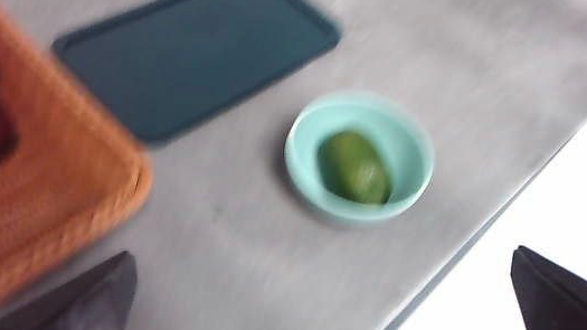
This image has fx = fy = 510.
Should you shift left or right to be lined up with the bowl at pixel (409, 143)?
Right
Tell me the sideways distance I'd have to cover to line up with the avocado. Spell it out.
Right by twenty-six millimetres
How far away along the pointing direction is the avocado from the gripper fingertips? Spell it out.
Two hundred ninety-one millimetres
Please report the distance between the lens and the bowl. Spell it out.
Four hundred fifty-one millimetres
